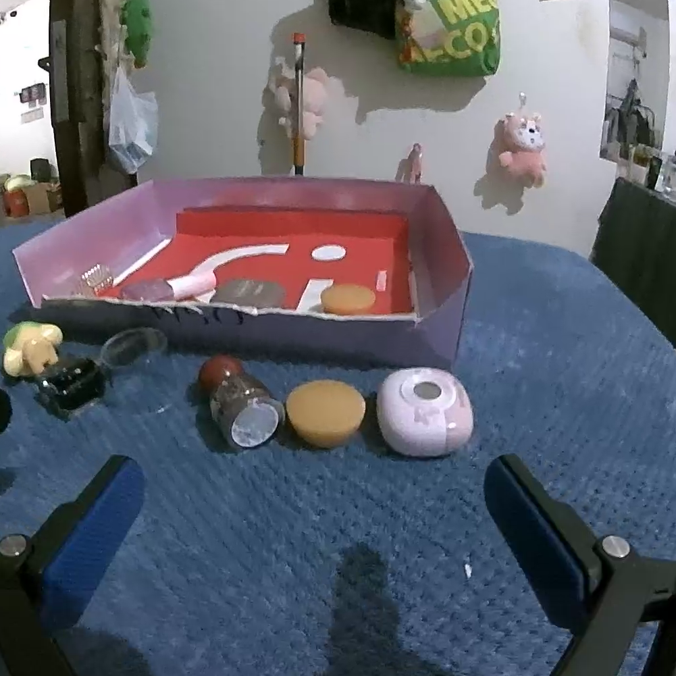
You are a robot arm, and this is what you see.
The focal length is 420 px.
Q1. Looking at the lilac case, how wide is it (cm)?
A1. 4.5 centimeters

Q2. From this vantage point, how far off is the red-capped jar (cm)?
A2. 18.4 centimeters

Q3. Could you estimate how far the orange puck is from the camera (cm)?
A3. 19.1 centimeters

Q4. Who's farther from the camera here, the green-yellow toy or the lilac case?
A4. the green-yellow toy

